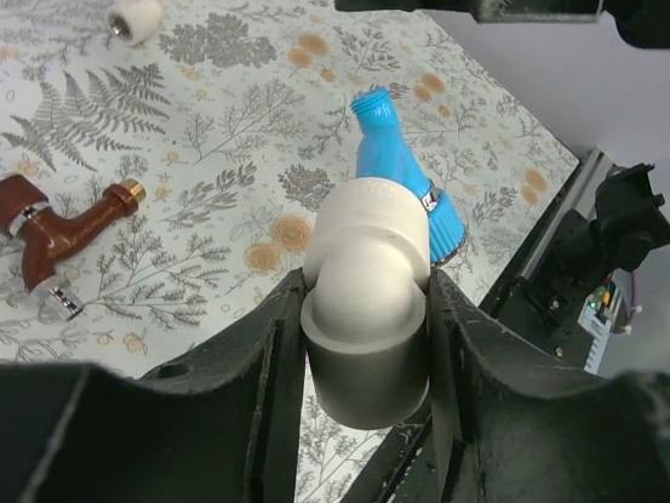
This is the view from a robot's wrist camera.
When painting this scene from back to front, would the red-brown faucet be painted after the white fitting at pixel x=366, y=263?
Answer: No.
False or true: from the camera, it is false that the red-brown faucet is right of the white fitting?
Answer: True.
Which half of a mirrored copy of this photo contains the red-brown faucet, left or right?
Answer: Right.
